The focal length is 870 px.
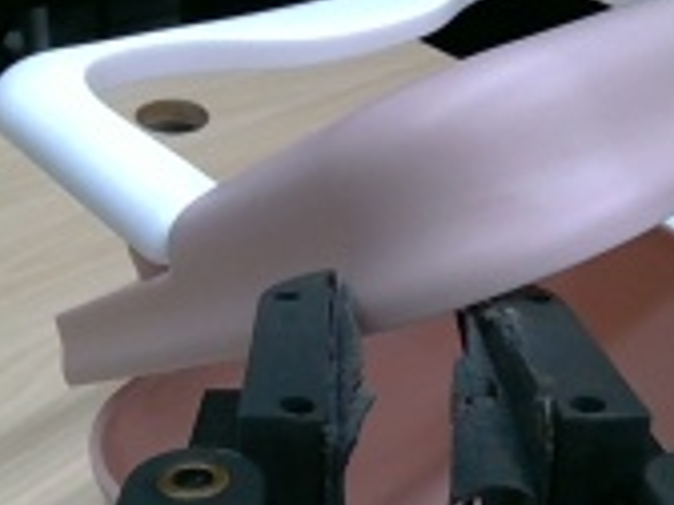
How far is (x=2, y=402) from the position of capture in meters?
0.38

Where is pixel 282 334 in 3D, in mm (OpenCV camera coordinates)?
(-6, 9, 94)

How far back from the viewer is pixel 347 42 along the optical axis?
0.737 ft

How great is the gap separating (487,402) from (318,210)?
1.63 inches

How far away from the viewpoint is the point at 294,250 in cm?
13.2

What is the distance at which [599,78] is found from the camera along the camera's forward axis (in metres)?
0.12

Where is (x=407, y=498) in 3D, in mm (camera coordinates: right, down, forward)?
(29, 102, 355)

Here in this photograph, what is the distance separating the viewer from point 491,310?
4.08 inches

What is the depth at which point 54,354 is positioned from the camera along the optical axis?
405 mm

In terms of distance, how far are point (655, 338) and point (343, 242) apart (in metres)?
0.24

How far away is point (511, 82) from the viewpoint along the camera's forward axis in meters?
0.11

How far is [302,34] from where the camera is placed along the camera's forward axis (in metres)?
0.22

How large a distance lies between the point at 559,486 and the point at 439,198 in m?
0.04

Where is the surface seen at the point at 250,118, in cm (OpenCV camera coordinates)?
(-6.0, -9.3, 61.3)

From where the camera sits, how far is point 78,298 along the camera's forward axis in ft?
1.45

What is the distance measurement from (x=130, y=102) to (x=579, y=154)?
1.766ft

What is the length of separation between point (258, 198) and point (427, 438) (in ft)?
0.78
